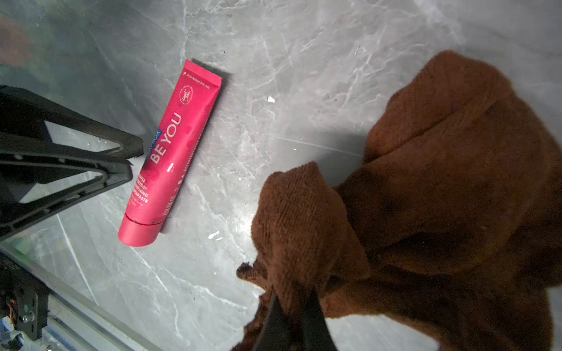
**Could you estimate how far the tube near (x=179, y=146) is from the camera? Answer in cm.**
about 15.0 centimetres

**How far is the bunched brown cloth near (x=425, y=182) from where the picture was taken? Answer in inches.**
about 4.0 inches

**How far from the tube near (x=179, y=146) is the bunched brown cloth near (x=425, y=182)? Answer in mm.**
about 163 millimetres

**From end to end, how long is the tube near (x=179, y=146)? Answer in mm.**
about 152 millimetres

